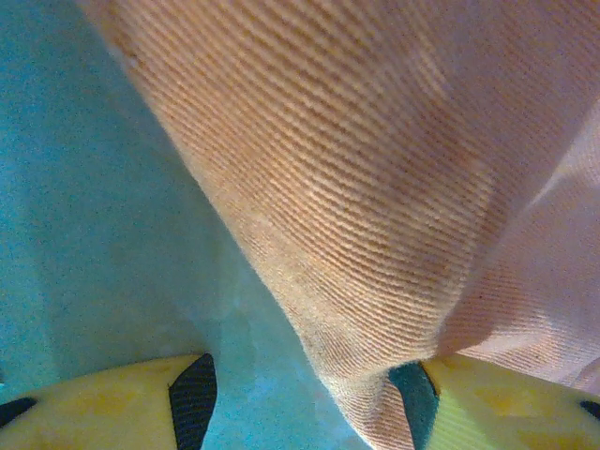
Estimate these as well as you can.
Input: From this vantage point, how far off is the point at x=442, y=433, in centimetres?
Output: 6.6 centimetres, roughly.
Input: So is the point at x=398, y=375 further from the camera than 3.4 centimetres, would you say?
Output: yes
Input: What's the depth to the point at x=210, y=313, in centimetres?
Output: That's 8.7 centimetres.
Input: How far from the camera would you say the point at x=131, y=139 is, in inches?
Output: I'd estimate 2.7 inches.
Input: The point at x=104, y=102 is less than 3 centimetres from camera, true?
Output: no
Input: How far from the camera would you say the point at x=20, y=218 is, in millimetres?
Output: Somewhere near 62 millimetres.
